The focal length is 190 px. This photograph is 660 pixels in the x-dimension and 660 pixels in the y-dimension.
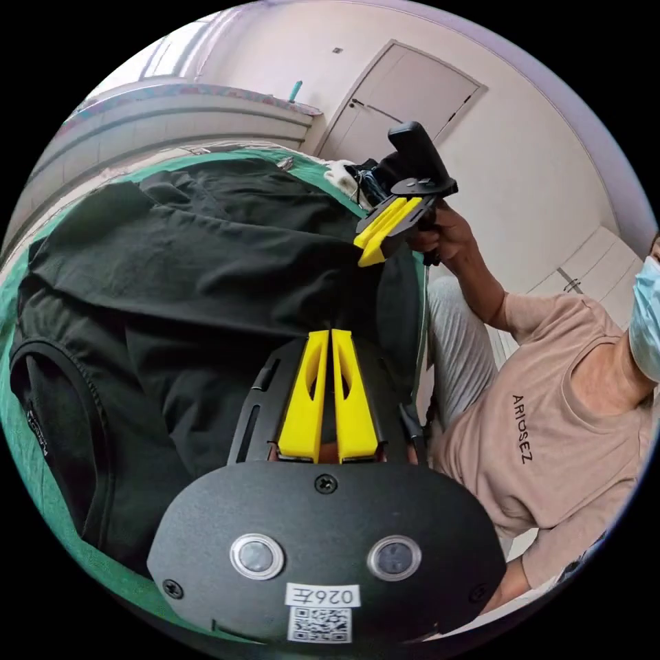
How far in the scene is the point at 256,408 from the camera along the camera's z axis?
2.98 inches

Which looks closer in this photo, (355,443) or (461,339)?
(355,443)

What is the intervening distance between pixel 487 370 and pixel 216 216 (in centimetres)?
58.8

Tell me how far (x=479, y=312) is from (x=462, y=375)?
14.8 centimetres

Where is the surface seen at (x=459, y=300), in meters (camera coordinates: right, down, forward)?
(0.298, -0.084, 0.391)

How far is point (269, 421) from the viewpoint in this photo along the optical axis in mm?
69

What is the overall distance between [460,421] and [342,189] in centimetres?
74.8

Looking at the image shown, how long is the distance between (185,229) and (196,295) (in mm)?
114

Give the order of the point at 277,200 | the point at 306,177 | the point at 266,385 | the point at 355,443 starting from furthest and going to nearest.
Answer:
the point at 306,177, the point at 277,200, the point at 266,385, the point at 355,443

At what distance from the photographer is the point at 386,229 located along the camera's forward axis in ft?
0.576

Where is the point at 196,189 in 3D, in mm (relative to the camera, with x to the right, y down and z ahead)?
(-239, -258, 231)

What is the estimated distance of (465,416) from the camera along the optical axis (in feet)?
1.106

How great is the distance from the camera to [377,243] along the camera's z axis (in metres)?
0.169

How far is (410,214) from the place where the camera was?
172 mm

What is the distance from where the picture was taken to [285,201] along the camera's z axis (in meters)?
0.325

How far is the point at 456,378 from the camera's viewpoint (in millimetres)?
368

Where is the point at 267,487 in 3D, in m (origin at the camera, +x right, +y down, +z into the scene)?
(-0.019, 0.044, 0.044)

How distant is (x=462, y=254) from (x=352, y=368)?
10.94 inches

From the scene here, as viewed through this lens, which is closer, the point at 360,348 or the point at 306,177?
the point at 360,348

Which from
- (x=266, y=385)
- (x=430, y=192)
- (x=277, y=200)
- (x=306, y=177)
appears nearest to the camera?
(x=266, y=385)

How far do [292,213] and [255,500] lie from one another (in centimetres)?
38.4

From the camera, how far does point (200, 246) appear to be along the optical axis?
18.5 centimetres

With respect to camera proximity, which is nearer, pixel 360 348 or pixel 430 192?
pixel 360 348
